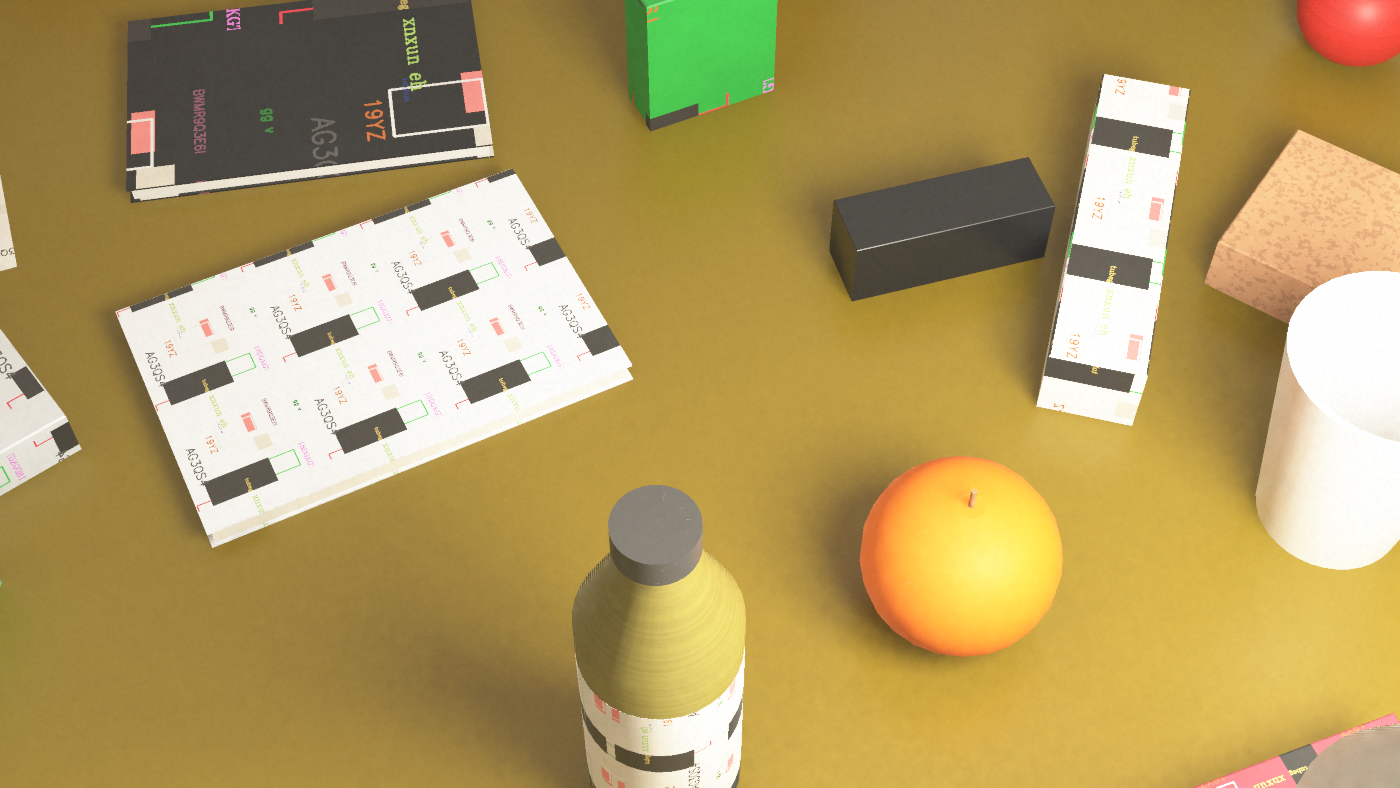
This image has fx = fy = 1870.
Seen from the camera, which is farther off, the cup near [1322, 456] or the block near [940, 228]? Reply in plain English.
Probably the block.
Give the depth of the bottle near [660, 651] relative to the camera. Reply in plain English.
The bottle near [660, 651] sits about 612 millimetres away.
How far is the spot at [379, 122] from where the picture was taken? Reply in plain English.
The spot at [379, 122] sits about 949 millimetres away.
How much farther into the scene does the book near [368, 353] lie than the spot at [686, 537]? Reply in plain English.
Around 271 millimetres, I think.
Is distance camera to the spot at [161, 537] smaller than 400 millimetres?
no
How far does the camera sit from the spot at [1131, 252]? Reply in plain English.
859 millimetres from the camera.
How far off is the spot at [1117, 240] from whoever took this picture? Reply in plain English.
The camera is 863 millimetres from the spot at [1117, 240].
